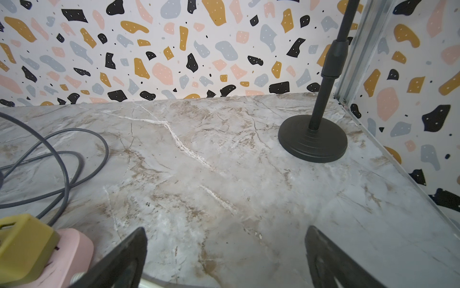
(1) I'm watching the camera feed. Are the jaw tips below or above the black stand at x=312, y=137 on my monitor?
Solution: In the picture, the jaw tips are below the black stand at x=312, y=137.
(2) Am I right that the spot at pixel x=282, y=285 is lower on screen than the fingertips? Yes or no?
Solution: Yes.
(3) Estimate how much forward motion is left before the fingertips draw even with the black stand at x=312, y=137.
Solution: 0.191 m along the approach axis.
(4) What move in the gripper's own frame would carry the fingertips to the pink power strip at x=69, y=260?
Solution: Go 0.156 m to the left, 0.080 m down and 0.030 m forward.
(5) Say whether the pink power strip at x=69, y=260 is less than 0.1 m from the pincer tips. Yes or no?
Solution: No
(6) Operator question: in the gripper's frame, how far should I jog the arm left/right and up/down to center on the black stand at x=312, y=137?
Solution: To line the gripper up with the black stand at x=312, y=137 in its own frame, it should move 0.145 m to the right and 0.028 m down.
